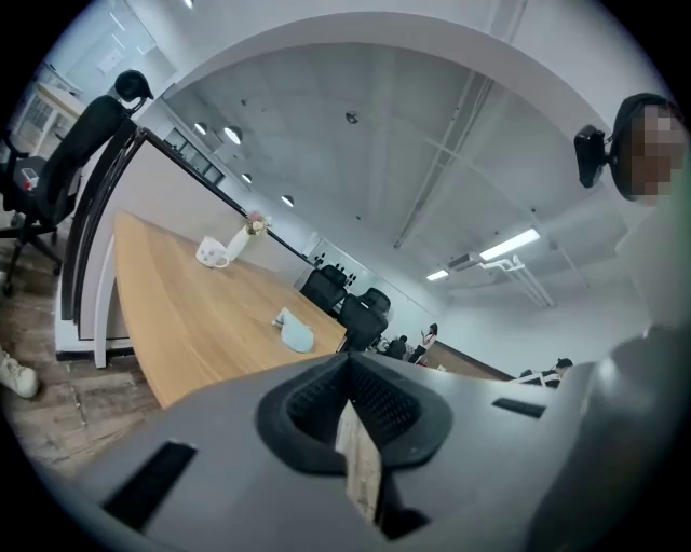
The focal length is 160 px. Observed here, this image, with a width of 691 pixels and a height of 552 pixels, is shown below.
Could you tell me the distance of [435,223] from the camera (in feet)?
11.160

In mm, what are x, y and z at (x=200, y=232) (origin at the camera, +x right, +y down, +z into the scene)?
(-687, -192, 598)

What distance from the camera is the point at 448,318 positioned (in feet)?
15.720

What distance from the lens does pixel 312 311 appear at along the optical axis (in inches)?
42.17

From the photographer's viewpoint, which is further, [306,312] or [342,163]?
[342,163]

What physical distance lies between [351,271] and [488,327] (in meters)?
4.393

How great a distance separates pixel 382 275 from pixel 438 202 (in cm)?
321.3

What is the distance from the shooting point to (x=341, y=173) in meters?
3.993

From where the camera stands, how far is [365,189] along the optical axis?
4061 millimetres

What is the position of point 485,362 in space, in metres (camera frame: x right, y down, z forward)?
(2.879, 1.874, 2.520)

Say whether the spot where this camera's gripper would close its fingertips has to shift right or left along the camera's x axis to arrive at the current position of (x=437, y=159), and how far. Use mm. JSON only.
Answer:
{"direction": "right", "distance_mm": 1384}

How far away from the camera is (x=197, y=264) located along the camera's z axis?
1.517 ft

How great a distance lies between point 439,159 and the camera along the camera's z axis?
2004 mm

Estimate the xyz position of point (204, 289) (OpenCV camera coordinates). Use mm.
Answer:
(-422, 49, 391)

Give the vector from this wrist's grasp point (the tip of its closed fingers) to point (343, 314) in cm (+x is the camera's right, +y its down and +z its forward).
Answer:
(-3.9, 36.0, 149.0)

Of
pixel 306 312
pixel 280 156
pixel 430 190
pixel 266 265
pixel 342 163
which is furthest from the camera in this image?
pixel 280 156

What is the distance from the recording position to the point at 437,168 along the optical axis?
2164 millimetres

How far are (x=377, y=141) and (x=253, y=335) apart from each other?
3.514 metres

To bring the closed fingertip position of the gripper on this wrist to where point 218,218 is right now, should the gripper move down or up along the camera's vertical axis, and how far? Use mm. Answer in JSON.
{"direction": "up", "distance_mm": 321}

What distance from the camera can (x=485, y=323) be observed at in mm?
3206

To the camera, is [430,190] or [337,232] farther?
[337,232]

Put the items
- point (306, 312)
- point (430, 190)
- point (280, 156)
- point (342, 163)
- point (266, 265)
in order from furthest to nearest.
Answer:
point (280, 156), point (342, 163), point (430, 190), point (266, 265), point (306, 312)

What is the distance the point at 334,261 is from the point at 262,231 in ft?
16.528

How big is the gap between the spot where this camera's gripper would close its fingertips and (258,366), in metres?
0.324

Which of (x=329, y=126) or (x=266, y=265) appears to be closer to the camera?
(x=266, y=265)

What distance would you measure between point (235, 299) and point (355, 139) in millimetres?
3650

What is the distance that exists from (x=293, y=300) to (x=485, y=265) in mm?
3167
